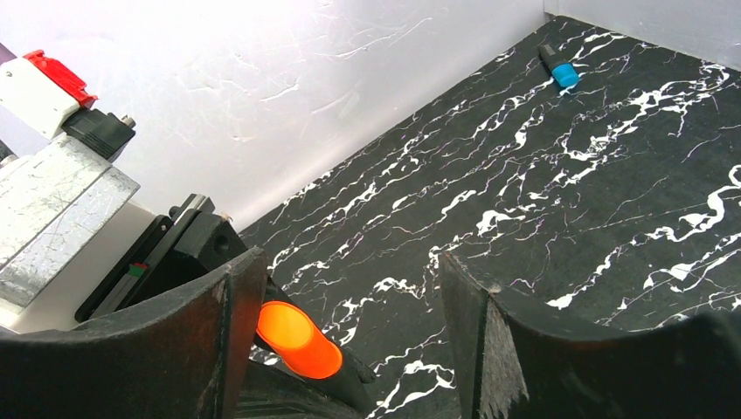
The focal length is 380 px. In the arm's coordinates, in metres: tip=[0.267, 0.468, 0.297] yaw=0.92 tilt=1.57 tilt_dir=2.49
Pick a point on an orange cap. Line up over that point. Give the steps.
Orange cap: at (289, 332)
Going straight down, the gripper lands at: (477, 411)
Offset right in the picture ≈ -0.031 m
Offset up in the picture ≈ -0.022 m (as if seen from straight overhead; perspective puts the point's pixel above the landing spot)
Picture right, in the arm's axes = (cos(yaw), sin(yaw)) = (cos(0.92), sin(0.92)) = (0.606, 0.796)
Picture up, in the arm's axes = (-sin(yaw), cos(yaw)) = (-0.796, 0.606)
Move = offset right * picture right + offset up * picture up = -0.031 * (0.606, 0.796) + (-0.022) * (-0.796, 0.606) = (-0.001, -0.038) m
Goal = tip + move = (0.267, 0.468) + (-0.001, -0.038) = (0.266, 0.430) m
Length of the move = sqrt((-0.001)^2 + (-0.038)^2) = 0.038 m
Lined up already (within 0.02 m)? 0.038 >= 0.02, so no
